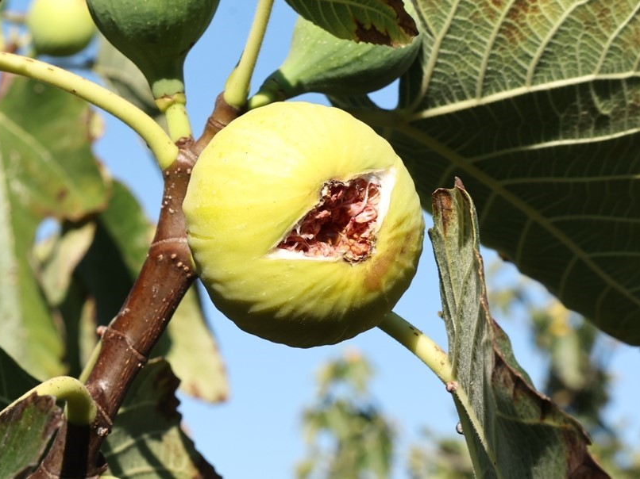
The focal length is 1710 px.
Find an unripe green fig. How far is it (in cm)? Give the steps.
Position in the image: (303, 224)
Opposite edges: (243, 116), (362, 331)
Span in pixels = √((362 - 243)² + (331 - 116)²) = 246 px
Real span ≈ 4.7 cm
Distance from the camera = focal length · real span / span in pixels = 1710 · 4.7 / 246 = 32.7 cm
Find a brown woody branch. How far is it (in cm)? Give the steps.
Position in the image: (136, 316)
Opposite edges: (71, 478), (224, 102)
Span in pixels = √((224 - 71)² + (478 - 102)²) = 406 px
Real span ≈ 8.4 cm
Distance from the camera = focal length · real span / span in pixels = 1710 · 8.4 / 406 = 35.4 cm
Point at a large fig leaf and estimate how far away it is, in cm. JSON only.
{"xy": [578, 128], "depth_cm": 43.7}
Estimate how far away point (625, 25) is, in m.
0.42
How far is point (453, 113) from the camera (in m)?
0.44
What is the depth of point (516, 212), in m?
0.46
